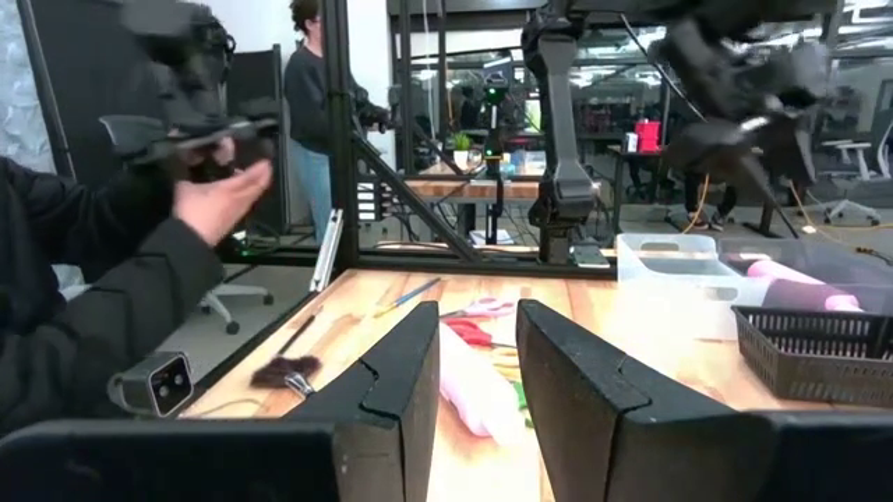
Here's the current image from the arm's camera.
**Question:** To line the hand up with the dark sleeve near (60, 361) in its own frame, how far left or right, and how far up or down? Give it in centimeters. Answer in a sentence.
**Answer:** You'd move 30.4 cm to the left and 14.6 cm down.

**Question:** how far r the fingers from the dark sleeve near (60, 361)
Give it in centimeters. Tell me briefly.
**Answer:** About 39.0 cm.

